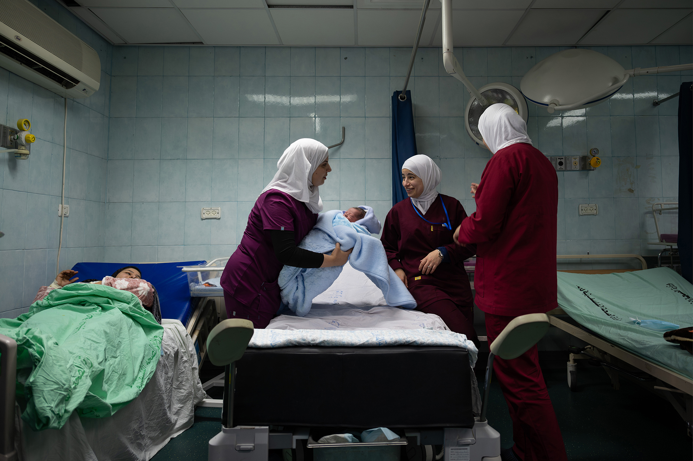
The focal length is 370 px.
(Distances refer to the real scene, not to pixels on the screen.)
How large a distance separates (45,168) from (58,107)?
1.74ft

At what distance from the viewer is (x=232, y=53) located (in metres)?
3.62

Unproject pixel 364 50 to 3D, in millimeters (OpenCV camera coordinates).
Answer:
(175, -1767, 3639)

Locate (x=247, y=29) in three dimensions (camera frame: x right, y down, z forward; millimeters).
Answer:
(-890, -1806, 3346)

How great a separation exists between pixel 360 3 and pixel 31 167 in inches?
111

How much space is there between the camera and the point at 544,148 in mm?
3613

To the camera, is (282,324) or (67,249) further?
(67,249)

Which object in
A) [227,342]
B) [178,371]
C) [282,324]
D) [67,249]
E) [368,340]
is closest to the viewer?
[227,342]

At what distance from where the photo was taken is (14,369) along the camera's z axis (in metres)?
1.30

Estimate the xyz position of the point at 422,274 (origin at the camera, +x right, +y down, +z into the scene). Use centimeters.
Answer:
(43, 25, 213)

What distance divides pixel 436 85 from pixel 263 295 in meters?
2.85

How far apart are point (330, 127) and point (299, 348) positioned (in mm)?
2796

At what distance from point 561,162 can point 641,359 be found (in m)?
2.25

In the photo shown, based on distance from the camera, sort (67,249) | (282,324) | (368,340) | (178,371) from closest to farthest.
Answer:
(368,340) < (282,324) < (178,371) < (67,249)

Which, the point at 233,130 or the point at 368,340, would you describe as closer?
the point at 368,340

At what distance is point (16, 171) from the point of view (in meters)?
2.65

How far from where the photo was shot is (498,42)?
3.57 meters

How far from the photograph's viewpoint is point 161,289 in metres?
2.92

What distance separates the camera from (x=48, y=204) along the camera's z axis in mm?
2934

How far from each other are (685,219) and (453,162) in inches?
72.9

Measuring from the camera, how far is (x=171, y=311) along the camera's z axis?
9.11 ft

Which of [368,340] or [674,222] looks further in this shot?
[674,222]

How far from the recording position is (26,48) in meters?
2.46
